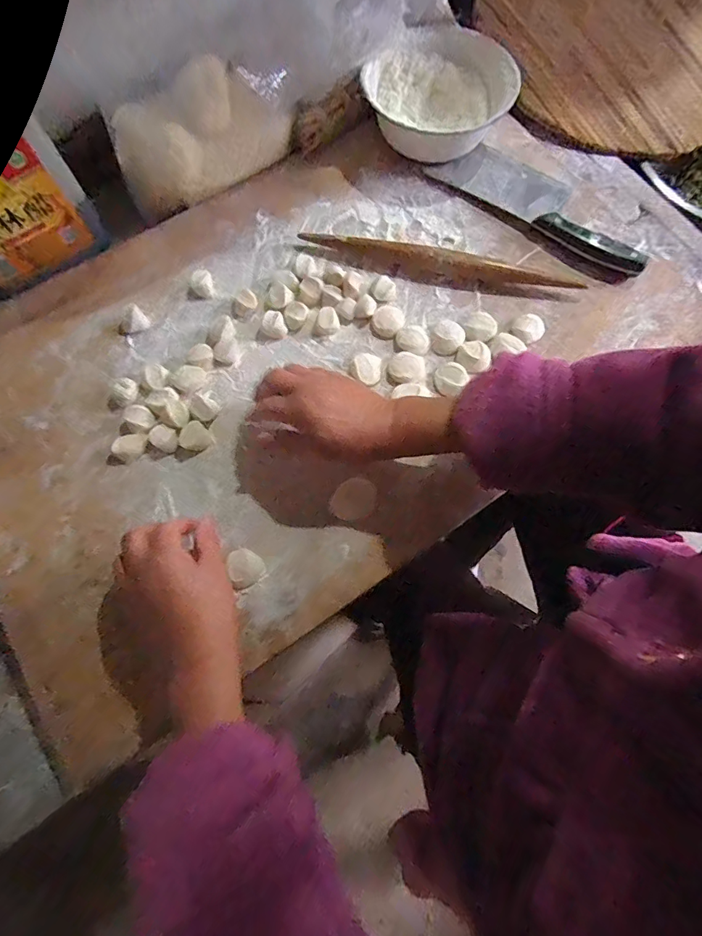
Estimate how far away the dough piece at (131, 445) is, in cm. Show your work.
Opposite edges: (110, 447), (146, 447)
Actual size ≈ 3.5 cm
Size in pixels = 146 - 110 = 36 px
Focal length ≈ 440 px
Depth = focal length * actual size / size in pixels = 440 * 3.5 / 36 = 42.8 cm
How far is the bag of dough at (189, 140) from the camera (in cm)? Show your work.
Opposite edges: (129, 195), (291, 111)
Actual size ≈ 20.7 cm
Size in pixels = sqrt((291 - 129)^2 + (195 - 111)^2) = 182 px
Depth = focal length * actual size / size in pixels = 440 * 20.7 / 182 = 50.0 cm
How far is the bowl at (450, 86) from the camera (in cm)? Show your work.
Opposite edges: (384, 139), (501, 45)
Actual size ≈ 17.9 cm
Size in pixels = sqrt((501 - 384)^2 + (139 - 45)^2) = 150 px
Depth = focal length * actual size / size in pixels = 440 * 17.9 / 150 = 52.5 cm
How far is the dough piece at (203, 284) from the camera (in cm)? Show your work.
Opposite edges: (201, 269), (201, 299)
Actual size ≈ 3.4 cm
Size in pixels = 299 - 269 = 30 px
Depth = focal length * actual size / size in pixels = 440 * 3.4 / 30 = 49.9 cm
